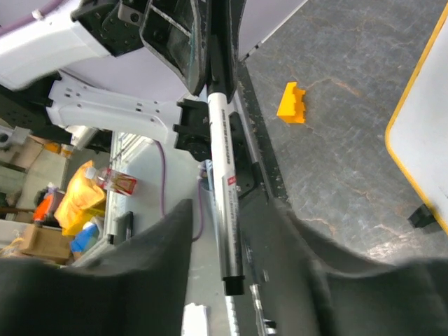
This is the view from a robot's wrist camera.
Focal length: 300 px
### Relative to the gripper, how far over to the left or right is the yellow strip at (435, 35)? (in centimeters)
right: 18.7 centimetres

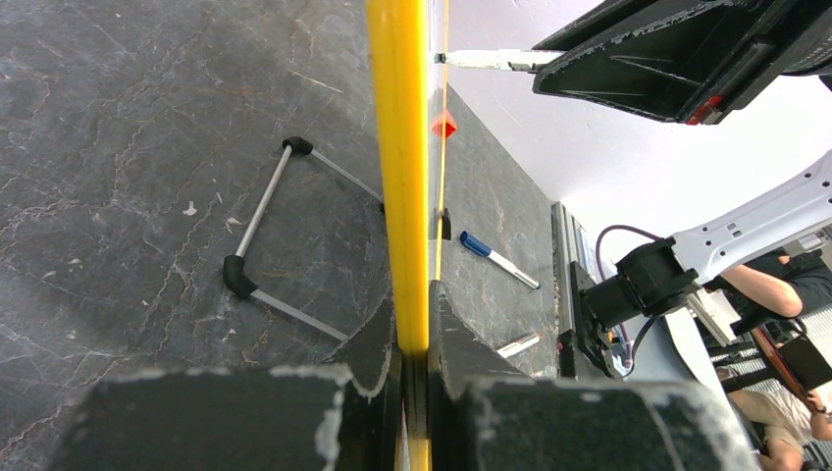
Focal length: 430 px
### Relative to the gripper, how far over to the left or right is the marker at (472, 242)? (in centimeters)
right: 5.7 centimetres

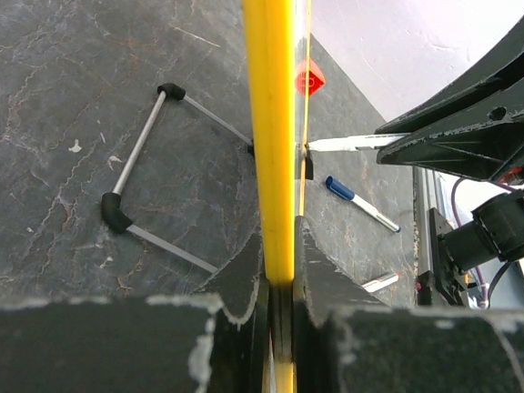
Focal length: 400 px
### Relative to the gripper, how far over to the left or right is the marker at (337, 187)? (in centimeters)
right: 5.9 centimetres

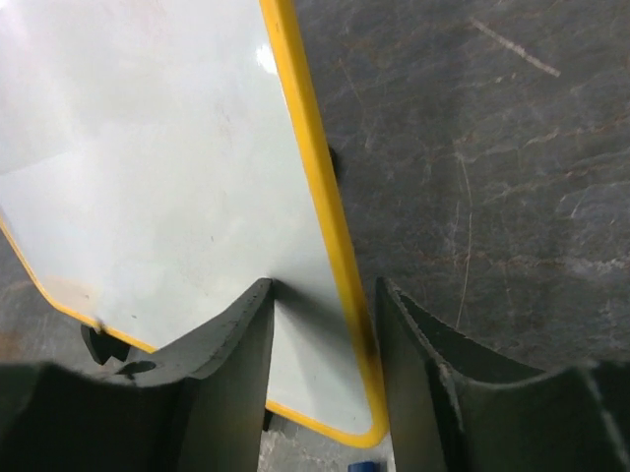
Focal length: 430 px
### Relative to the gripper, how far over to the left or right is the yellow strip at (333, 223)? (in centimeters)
right: 0.2 centimetres

